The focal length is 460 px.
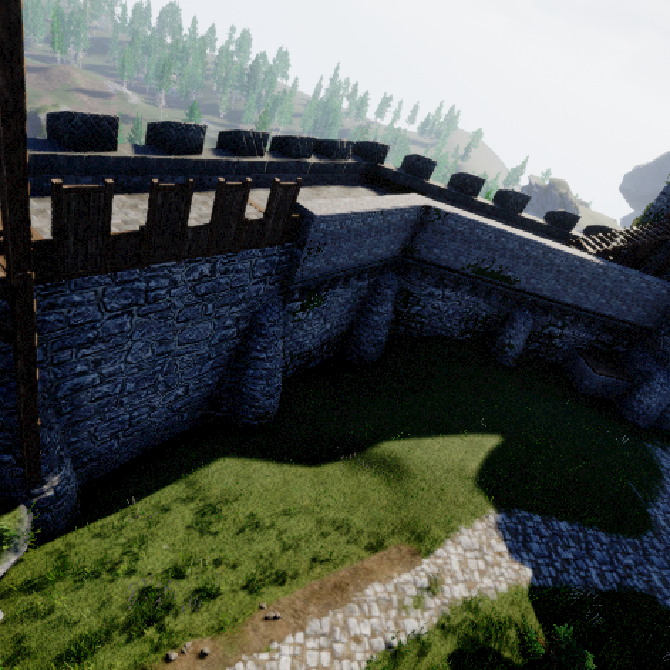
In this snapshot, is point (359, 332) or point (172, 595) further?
point (359, 332)

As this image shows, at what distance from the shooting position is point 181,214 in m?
11.3

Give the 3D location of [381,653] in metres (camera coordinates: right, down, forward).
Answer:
(1.17, 7.96, 11.01)

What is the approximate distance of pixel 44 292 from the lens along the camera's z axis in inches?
385

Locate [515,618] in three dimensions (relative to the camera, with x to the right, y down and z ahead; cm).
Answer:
(532, 836, 1311)

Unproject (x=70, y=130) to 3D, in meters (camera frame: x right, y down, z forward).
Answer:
(-6.87, -5.28, 11.98)

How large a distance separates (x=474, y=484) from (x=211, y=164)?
49.3 feet

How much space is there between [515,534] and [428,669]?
637 cm

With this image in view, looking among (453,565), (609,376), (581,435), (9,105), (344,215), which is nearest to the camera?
(9,105)

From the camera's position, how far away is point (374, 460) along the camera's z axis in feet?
58.9

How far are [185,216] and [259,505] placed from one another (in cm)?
953

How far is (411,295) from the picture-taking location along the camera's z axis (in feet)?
80.1

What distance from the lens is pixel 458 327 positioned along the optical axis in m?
26.0

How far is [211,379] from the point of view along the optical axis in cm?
1686

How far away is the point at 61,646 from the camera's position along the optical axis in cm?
964

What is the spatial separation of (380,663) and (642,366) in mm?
23954

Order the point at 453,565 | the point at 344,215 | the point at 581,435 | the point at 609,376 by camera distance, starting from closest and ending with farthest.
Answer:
the point at 453,565 < the point at 344,215 < the point at 581,435 < the point at 609,376

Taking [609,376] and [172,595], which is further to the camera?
[609,376]

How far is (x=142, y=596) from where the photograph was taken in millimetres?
11108

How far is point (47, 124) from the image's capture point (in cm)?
1254

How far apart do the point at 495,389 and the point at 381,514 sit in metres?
11.1

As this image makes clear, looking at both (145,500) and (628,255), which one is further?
(628,255)

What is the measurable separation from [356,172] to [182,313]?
13185mm
